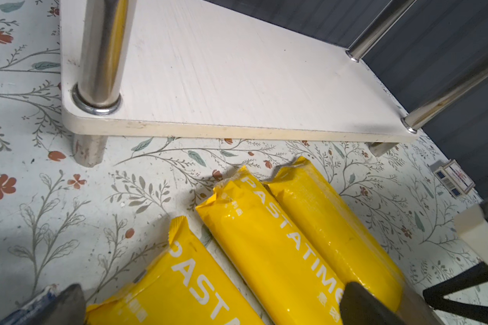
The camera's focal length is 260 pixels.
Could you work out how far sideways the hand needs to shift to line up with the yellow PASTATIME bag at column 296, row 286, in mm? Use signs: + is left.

-67

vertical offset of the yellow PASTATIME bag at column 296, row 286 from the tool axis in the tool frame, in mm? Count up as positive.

-93

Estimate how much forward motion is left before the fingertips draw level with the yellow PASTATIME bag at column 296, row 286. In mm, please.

74

